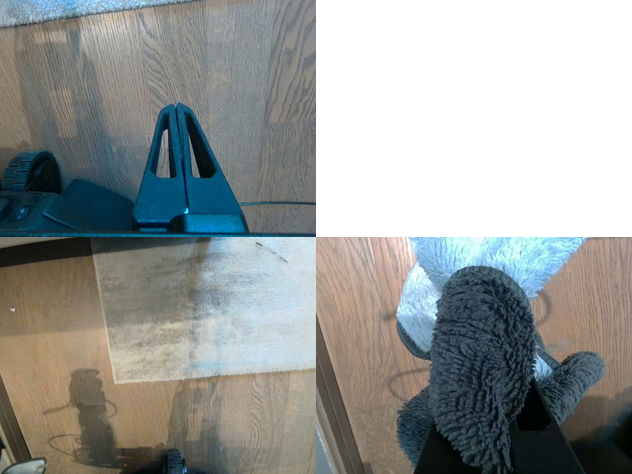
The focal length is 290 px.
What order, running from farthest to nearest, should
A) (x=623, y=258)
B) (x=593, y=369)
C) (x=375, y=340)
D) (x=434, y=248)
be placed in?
(x=375, y=340) > (x=623, y=258) > (x=593, y=369) > (x=434, y=248)

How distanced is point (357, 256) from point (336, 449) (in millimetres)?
346

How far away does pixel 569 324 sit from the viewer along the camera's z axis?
19.26 inches

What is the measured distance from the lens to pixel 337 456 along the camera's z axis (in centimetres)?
52.2

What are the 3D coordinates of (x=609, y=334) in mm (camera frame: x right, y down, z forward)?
(228, -34, 499)

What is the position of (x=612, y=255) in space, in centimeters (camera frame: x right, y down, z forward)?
(20.8, -15.1, 44.5)

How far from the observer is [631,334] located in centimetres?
49.8

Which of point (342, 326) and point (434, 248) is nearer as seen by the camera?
point (434, 248)

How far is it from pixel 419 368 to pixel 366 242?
0.737 ft

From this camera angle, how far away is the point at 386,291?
46.0 centimetres

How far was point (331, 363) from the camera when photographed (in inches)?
20.06

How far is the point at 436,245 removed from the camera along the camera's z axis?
0.325 ft

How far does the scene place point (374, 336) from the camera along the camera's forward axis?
0.492 m

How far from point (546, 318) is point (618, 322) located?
12.0cm

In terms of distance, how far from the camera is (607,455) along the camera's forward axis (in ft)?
1.622

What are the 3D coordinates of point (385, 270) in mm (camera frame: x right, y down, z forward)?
(-139, -134, 447)

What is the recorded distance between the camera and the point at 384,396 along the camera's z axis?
0.542m

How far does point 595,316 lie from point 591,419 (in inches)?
8.16

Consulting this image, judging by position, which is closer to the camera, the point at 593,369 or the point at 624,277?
the point at 593,369

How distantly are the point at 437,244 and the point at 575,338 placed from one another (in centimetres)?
44.1

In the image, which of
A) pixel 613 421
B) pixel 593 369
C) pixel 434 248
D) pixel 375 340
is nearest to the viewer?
pixel 434 248

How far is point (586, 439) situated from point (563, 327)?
0.249 m

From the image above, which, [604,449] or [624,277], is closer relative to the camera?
[624,277]
